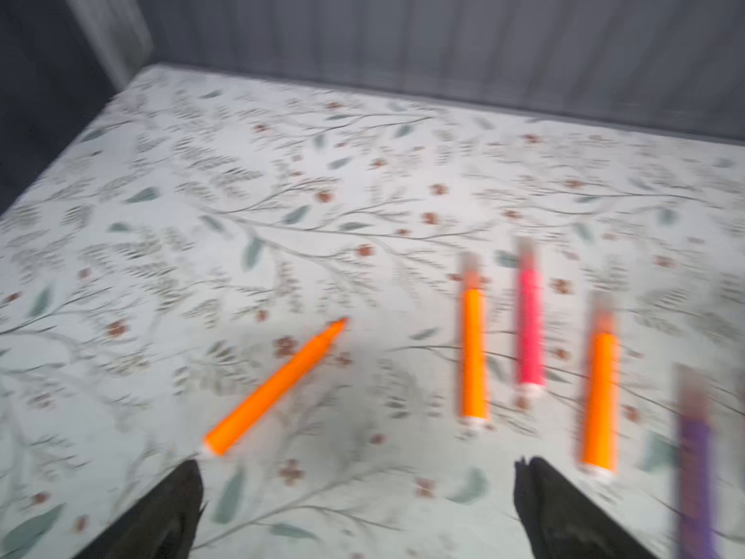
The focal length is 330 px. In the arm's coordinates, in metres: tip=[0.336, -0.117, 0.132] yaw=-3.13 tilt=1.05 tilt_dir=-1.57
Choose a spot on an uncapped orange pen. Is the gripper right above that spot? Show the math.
Uncapped orange pen: pixel (275, 386)
Where the gripper would land: (351, 501)
Offset right in the picture ~ -0.051 m
Offset up in the picture ~ 0.061 m
Picture right, in the arm's axes = (cos(yaw), sin(yaw)) = (cos(-3.13), sin(-3.13)) = (-1.000, -0.012)
Picture up, in the arm's axes = (-sin(yaw), cos(yaw)) = (0.012, -1.000)
Move = offset right * picture right + offset up * picture up = -0.051 * (-1.000, -0.012) + 0.061 * (0.012, -1.000) = (0.052, -0.060) m
New position = tip + move = (0.336, -0.117) + (0.052, -0.060) = (0.388, -0.177) m
Distance to move = sqrt(0.052**2 + (-0.060)**2) = 0.079 m
Lined up (within 0.02 m)? 0.079 >= 0.02, so no
